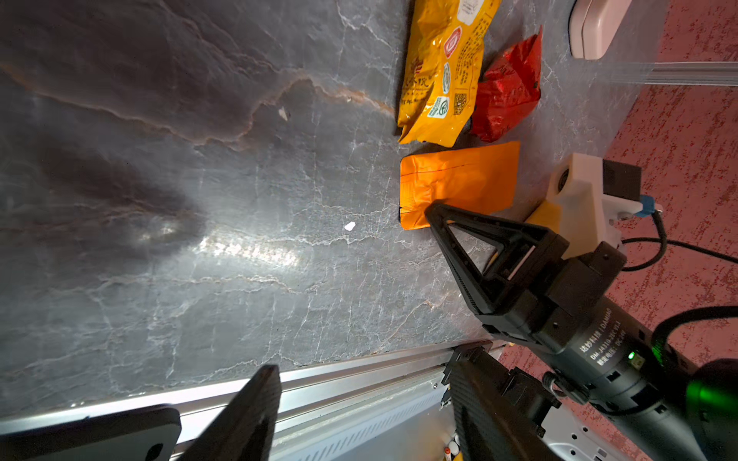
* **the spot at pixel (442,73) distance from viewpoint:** 5.6 inches.
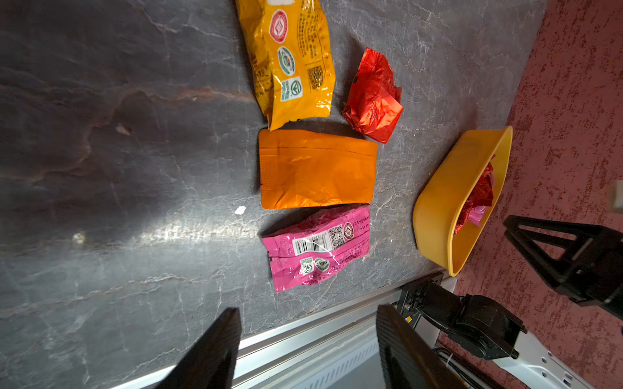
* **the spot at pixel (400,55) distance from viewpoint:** 9.3 inches.
